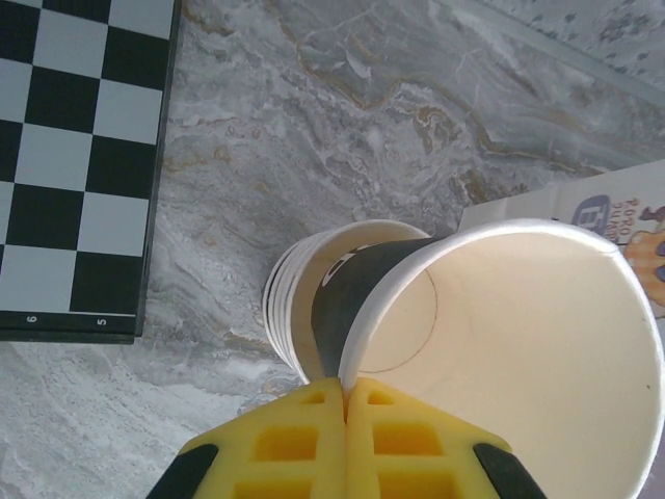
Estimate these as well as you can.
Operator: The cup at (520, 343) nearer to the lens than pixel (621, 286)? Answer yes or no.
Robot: no
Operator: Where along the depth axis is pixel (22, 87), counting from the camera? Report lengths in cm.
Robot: 26.3 centimetres
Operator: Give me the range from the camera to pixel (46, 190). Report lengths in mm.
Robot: 263 millimetres
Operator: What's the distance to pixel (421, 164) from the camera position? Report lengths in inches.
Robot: 15.7 inches
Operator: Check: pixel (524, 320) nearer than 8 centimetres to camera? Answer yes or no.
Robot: no
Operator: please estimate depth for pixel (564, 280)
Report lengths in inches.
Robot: 4.5 inches
